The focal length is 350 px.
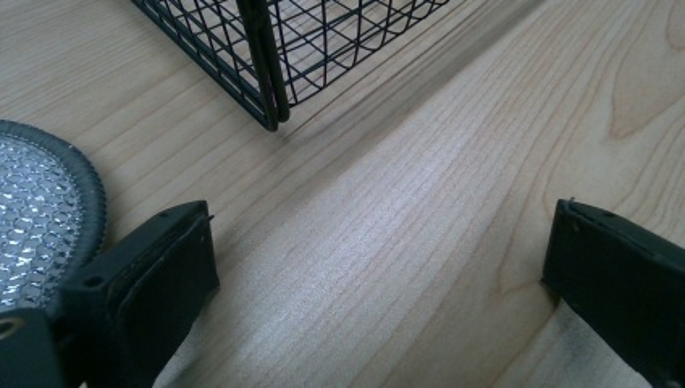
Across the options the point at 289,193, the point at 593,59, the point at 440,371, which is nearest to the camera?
the point at 440,371

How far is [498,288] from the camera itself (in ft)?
0.31

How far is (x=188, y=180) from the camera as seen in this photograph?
0.366 ft

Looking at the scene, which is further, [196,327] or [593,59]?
[593,59]

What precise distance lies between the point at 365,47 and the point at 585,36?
0.289 feet

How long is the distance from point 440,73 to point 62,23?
157 mm

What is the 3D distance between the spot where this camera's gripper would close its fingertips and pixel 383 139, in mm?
26

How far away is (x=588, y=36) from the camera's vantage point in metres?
0.14

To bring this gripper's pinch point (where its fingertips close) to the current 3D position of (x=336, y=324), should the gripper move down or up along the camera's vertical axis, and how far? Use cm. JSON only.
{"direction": "down", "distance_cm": 2.7}

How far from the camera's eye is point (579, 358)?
0.287ft

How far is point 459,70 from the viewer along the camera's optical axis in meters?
0.13

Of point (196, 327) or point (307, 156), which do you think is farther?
point (307, 156)

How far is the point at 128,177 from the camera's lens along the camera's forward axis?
0.369 feet

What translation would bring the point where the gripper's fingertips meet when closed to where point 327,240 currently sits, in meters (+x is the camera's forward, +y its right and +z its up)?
(-0.011, -0.014, -0.006)

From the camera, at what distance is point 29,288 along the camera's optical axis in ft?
0.29

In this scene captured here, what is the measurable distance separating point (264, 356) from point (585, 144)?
0.12m

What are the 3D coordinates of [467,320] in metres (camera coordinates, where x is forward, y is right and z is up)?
(0.092, 0.033, -0.033)

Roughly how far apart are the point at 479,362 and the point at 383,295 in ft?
0.09

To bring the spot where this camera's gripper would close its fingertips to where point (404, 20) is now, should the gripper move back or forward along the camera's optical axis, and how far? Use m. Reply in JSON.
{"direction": "forward", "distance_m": 0.029}

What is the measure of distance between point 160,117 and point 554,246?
127 mm

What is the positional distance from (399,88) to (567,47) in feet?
0.23

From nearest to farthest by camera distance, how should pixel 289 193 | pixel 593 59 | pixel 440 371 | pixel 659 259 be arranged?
pixel 659 259 → pixel 440 371 → pixel 289 193 → pixel 593 59

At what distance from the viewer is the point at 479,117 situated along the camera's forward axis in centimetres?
12.1

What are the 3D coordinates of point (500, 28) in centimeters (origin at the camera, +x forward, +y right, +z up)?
(14.1, 6.4, 6.7)

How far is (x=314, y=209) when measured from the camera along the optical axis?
0.11m

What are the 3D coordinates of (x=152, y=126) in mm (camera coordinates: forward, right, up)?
(121, -66, 23)

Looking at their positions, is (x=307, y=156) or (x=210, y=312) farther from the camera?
(x=307, y=156)
